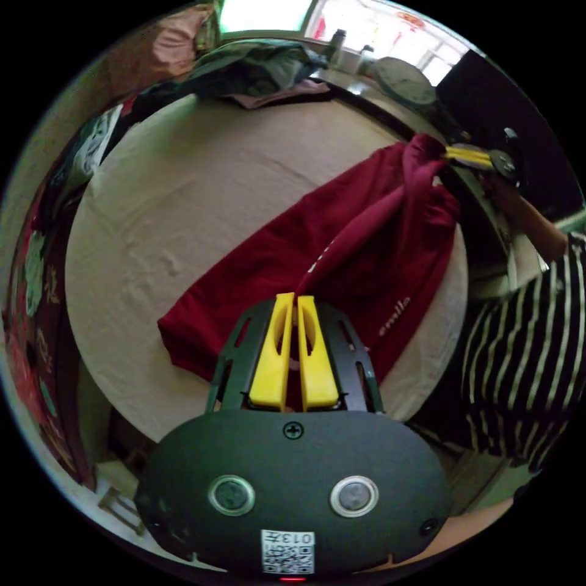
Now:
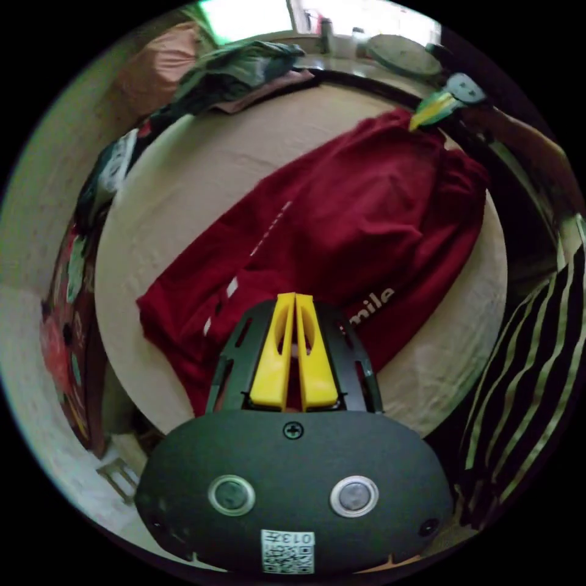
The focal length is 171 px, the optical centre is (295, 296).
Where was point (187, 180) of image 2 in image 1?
[205, 175]
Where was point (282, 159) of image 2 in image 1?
[311, 176]
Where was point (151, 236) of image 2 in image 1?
[159, 235]
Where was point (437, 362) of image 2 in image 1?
[425, 341]
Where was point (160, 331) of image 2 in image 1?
[200, 350]
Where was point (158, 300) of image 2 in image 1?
[192, 314]
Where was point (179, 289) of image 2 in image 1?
[221, 300]
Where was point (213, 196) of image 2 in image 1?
[246, 200]
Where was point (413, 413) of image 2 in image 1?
[415, 378]
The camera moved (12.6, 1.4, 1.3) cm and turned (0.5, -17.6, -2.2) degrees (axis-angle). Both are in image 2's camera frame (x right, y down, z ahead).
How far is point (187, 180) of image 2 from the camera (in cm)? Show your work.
Same point in image 1: (205, 175)
Lens distortion: too large to triangulate
Depth ~ 22.6 cm
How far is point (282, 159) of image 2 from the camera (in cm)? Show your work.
Same point in image 1: (311, 176)
Lens distortion: too large to triangulate
Depth ~ 20.9 cm
